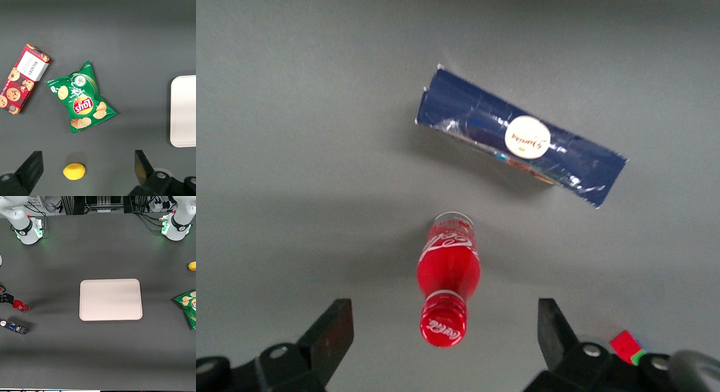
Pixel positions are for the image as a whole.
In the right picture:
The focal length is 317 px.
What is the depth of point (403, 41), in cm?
32.3
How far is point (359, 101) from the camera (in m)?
0.334
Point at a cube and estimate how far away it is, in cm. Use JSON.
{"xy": [628, 343], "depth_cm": 37.2}
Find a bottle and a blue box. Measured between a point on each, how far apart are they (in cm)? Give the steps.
Bottle: pixel (448, 278), depth ~ 22.3 cm
Blue box: pixel (521, 136), depth ~ 22.2 cm
Difference in the image plane ~ 11.3 cm
Depth difference = 22.3 - 22.2 = 0.1 cm
Distance = sqrt(difference in the image plane**2 + depth difference**2) = sqrt(11.3**2 + 0.1**2) = 11.3 cm
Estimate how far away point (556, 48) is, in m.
0.327
